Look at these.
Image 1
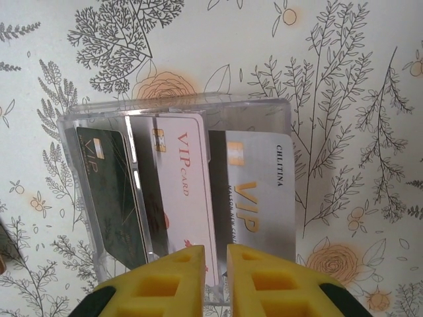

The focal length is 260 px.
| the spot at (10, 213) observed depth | 0.174m |
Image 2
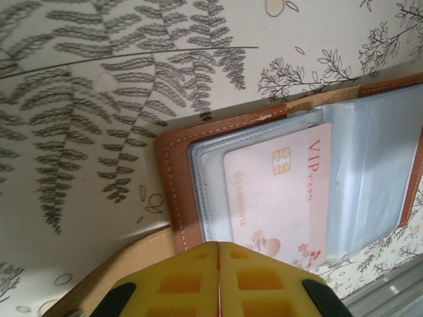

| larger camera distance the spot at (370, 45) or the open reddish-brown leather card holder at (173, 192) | the spot at (370, 45) |
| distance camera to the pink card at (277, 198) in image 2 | 0.117m |
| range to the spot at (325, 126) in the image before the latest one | 0.168m |
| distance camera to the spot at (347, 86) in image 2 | 0.126m |
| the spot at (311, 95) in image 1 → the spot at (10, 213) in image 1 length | 0.215m |
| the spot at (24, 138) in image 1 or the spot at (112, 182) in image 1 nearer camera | the spot at (112, 182) in image 1 |
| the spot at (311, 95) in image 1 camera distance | 0.162m |
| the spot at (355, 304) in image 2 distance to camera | 0.219m |
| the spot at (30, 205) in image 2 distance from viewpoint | 0.083m |
